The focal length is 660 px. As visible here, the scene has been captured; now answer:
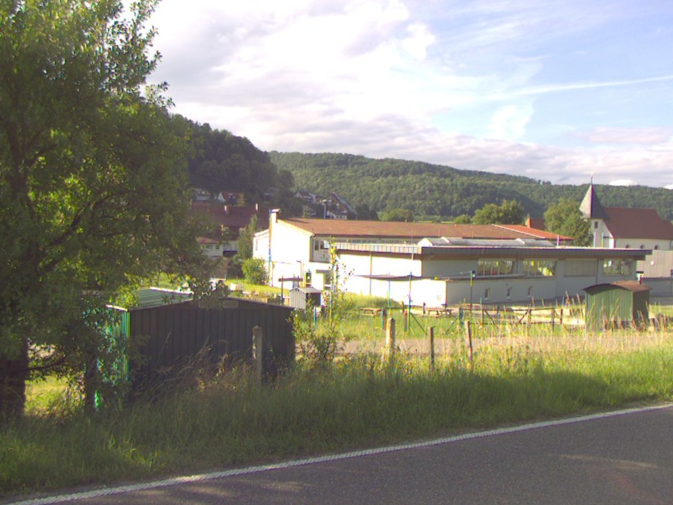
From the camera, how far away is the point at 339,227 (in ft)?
247

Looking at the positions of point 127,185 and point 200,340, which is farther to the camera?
point 200,340

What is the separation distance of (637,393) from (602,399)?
0.84m

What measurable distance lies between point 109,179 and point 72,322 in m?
2.29

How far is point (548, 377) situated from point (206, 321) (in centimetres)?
428

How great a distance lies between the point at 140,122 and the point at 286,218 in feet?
235

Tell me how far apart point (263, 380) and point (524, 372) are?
3105 millimetres

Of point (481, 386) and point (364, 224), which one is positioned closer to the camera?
point (481, 386)

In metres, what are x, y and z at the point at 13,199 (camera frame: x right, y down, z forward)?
(-3.33, -0.54, 6.46)

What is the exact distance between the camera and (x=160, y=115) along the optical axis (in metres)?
7.11

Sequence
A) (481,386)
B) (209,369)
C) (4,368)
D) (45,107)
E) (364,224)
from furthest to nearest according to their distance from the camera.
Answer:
(364,224)
(209,369)
(481,386)
(4,368)
(45,107)

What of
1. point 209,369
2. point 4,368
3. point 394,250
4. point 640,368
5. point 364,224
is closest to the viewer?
point 4,368

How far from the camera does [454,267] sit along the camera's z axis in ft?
204

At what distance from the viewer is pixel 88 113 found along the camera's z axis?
6.02m

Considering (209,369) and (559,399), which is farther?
(209,369)

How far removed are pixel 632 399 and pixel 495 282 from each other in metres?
54.7

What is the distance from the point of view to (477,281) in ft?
198

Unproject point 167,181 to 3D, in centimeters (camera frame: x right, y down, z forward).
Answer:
(-181, -73, 692)

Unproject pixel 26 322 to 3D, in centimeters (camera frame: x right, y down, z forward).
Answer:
(-309, 67, 623)

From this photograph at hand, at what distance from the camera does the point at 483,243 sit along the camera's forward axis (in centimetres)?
6275

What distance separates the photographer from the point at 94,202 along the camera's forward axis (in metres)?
6.92

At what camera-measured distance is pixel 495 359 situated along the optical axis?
9922mm

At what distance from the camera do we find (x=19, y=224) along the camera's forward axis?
18.1 feet
